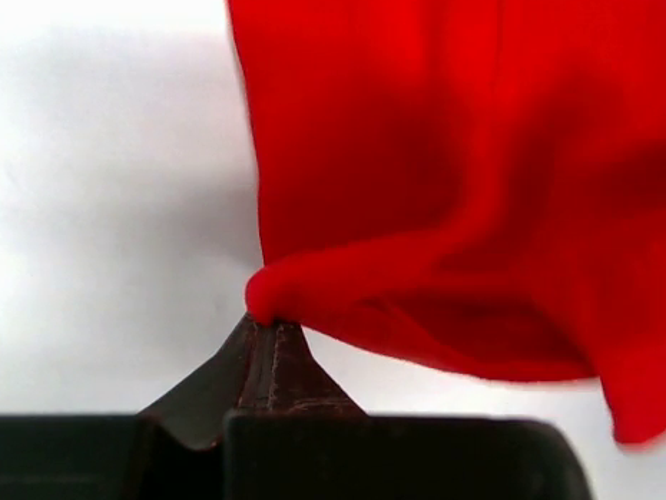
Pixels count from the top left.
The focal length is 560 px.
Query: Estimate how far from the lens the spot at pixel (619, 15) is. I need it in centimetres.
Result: The depth is 22.1 centimetres.
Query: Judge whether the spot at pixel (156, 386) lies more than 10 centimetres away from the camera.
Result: Yes
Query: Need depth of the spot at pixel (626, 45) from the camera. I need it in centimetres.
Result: 22.6 centimetres from the camera.
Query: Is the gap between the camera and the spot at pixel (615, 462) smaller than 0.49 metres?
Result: Yes
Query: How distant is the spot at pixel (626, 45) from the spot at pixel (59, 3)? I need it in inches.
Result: Best guess: 8.3 inches.
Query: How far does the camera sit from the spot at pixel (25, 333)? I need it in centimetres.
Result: Maybe 23.2 centimetres.
